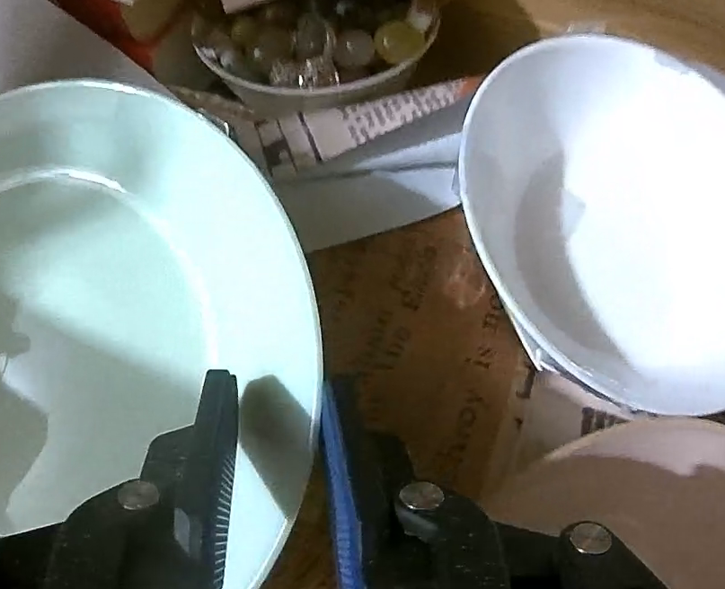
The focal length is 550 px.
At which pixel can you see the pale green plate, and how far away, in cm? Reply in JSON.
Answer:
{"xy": [70, 326], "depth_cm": 14.3}

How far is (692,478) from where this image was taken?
12.8cm

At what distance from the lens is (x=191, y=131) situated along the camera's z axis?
0.149 m

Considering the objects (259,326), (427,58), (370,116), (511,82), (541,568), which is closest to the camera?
(541,568)

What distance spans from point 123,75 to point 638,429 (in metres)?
0.225

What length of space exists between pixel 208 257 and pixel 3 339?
7.1 centimetres

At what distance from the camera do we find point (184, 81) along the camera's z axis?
0.217m

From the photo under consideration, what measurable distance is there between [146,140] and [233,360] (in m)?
0.071

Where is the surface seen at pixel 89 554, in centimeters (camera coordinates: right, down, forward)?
(-3.5, 3.6, 6.2)

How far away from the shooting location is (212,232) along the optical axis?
0.483 ft

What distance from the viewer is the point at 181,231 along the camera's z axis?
15.0cm

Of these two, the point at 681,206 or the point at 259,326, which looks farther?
the point at 681,206

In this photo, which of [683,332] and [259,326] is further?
[683,332]

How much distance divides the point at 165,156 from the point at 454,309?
110 mm

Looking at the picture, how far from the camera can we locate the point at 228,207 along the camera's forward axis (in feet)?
0.478

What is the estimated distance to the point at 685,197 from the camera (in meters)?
0.198

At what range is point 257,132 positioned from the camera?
21.2 centimetres

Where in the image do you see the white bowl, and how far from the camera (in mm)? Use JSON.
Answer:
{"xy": [636, 227], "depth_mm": 207}

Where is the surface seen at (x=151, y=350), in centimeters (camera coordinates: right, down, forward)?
(-5.6, 1.6, 14.1)
